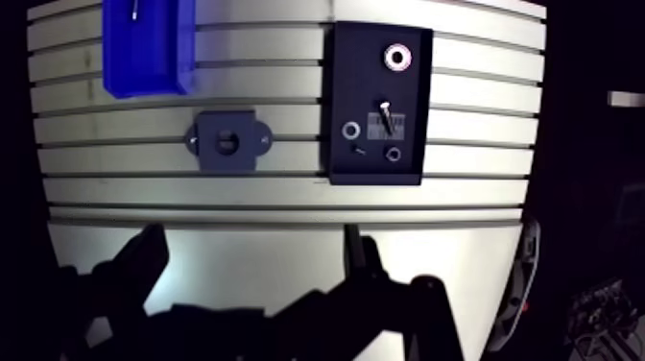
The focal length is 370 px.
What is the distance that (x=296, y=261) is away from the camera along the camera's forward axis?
542 mm

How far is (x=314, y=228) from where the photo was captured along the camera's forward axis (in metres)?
0.529

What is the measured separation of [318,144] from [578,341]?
2199mm

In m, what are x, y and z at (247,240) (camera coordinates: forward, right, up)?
(0.526, -0.104, -0.073)

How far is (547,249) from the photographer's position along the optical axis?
1683 millimetres

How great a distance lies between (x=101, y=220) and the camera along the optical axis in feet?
1.672

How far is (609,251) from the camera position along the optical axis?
174.1cm

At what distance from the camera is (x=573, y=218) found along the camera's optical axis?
1635 mm

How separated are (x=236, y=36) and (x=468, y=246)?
1.514 ft

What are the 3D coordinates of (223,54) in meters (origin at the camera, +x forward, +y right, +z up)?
(0.442, -0.124, 0.176)

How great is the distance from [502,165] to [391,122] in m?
0.200

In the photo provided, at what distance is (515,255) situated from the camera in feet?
1.878

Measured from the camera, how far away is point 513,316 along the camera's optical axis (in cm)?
59.1

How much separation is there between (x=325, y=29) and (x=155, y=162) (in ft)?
0.975

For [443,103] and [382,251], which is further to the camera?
[382,251]

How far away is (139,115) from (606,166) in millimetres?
2118

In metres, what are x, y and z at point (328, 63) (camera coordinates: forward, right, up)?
(0.453, 0.013, 0.162)

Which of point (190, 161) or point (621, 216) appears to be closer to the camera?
point (190, 161)

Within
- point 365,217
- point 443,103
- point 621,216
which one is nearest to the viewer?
point 443,103

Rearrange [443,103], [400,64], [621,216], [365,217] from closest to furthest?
[400,64]
[443,103]
[365,217]
[621,216]

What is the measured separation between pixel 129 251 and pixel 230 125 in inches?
13.16

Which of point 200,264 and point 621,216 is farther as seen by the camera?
point 621,216

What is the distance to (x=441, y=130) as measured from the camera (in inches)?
19.38
